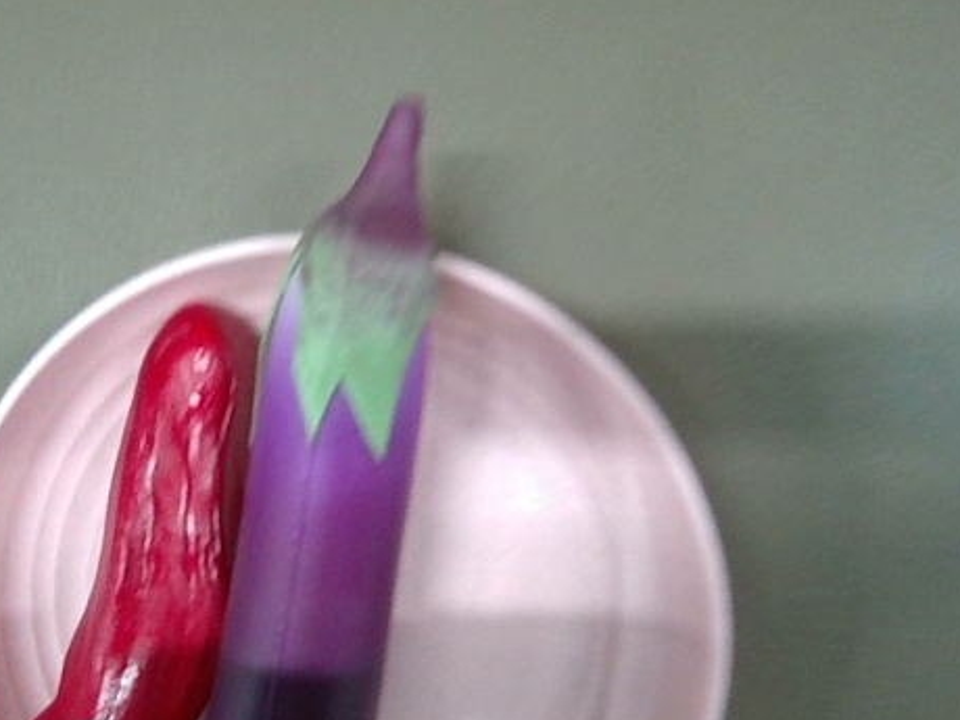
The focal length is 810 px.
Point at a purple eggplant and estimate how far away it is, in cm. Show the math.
Location: (312, 652)
Opposite edges: (242, 522), (400, 548)
Size in the image = √((400 - 242)² + (548 - 522)²) = 160 px
Physical size ≈ 3.5 cm
Distance = focal length · physical size / size in the image = 810 · 3.5 / 160 = 17.7 cm
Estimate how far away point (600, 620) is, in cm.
20.9
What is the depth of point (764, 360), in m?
0.206
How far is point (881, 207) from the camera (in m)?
0.198
